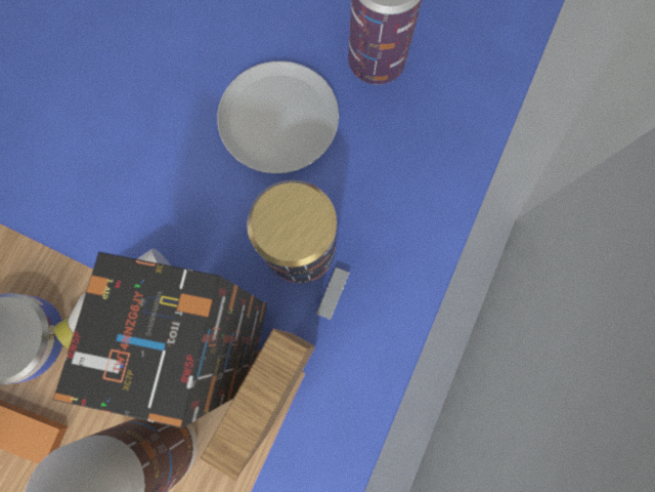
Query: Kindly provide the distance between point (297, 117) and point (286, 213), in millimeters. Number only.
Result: 178
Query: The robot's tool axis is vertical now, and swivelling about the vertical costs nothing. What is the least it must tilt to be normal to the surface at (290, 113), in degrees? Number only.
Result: 0
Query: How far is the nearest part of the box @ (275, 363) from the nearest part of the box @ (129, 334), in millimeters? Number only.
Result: 11
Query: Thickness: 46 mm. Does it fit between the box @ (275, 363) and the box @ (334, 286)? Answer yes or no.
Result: no
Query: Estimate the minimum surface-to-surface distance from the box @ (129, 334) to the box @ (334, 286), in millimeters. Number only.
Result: 51
